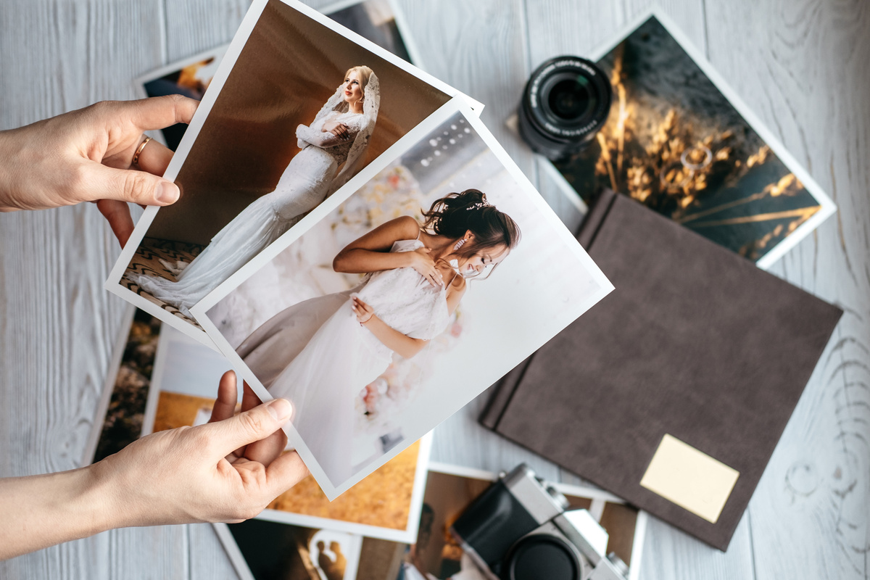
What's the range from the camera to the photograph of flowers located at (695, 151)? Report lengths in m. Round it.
The depth is 0.46 m.
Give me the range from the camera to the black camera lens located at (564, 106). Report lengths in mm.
Depth: 438 mm.
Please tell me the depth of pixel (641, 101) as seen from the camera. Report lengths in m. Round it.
It's 0.46 m away.
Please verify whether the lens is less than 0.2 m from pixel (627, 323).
no
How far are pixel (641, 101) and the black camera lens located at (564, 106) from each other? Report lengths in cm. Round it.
Best guess: 7 cm.
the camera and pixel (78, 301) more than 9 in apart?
yes
